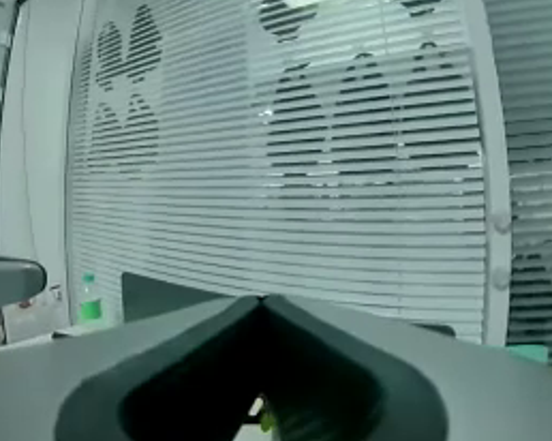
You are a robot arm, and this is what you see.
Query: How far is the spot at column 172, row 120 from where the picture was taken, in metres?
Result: The spot at column 172, row 120 sits about 0.793 metres away.
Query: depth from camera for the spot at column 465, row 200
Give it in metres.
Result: Approximately 0.515 metres.
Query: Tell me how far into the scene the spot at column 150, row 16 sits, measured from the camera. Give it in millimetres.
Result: Close to 787 millimetres.
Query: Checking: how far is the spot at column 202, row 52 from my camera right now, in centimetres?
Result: The spot at column 202, row 52 sits about 72.6 centimetres away.
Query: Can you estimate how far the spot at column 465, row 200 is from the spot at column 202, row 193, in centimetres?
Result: It comes to 56.8 centimetres.
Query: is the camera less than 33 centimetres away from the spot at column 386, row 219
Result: no
